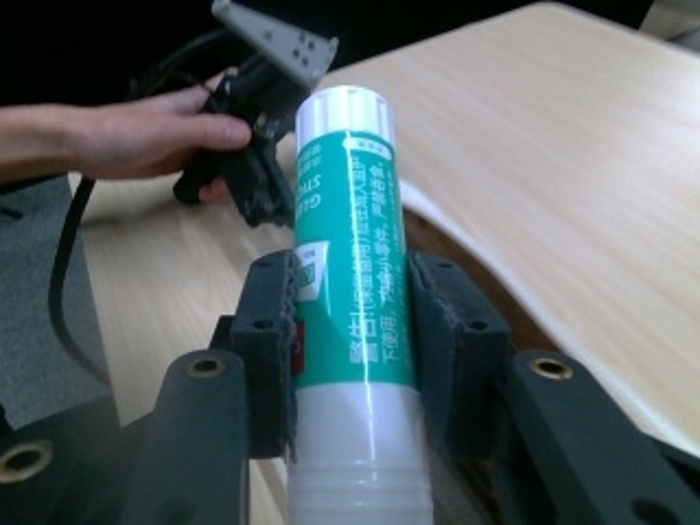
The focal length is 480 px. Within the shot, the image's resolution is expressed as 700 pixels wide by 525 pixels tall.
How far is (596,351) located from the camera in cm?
28.3

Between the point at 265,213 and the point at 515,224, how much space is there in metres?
0.182

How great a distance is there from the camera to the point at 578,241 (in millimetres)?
341

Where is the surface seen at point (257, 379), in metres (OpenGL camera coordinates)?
(-0.015, -0.019, -0.075)

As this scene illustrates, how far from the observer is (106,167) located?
12.35 inches

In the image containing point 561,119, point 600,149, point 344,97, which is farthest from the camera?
point 561,119

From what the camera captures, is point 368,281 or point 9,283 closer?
point 368,281

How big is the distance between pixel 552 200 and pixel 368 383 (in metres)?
0.329

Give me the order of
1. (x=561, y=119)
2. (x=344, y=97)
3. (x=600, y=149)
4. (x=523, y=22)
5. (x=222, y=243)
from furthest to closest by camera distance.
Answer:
(x=523, y=22) → (x=561, y=119) → (x=600, y=149) → (x=222, y=243) → (x=344, y=97)

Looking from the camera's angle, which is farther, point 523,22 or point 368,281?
point 523,22

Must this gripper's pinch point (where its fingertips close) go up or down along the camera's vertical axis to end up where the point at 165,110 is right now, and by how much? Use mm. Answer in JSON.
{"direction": "up", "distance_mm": 114}

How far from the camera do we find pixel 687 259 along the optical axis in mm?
324

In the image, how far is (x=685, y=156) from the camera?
15.52 inches

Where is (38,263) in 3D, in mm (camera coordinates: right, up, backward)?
(-1047, -4, -1502)

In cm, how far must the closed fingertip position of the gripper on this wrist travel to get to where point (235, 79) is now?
23.3

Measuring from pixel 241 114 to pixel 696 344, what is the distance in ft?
0.992

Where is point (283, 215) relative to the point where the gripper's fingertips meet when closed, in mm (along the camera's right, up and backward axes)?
(-43, 39, -198)

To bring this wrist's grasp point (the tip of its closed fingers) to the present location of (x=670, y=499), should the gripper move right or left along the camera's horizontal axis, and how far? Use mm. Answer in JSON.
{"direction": "right", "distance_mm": 33}

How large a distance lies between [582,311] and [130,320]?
29.5cm

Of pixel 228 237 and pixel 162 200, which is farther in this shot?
pixel 162 200

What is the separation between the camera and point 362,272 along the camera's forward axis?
0.317 feet

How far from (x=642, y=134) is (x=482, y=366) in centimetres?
42.7

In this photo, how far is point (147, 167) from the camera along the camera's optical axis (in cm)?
35.0

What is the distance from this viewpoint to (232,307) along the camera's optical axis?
1.056 feet

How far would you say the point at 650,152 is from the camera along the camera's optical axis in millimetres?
401

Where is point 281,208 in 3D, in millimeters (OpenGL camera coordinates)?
(-46, 35, -309)

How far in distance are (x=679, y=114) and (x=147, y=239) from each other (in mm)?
465
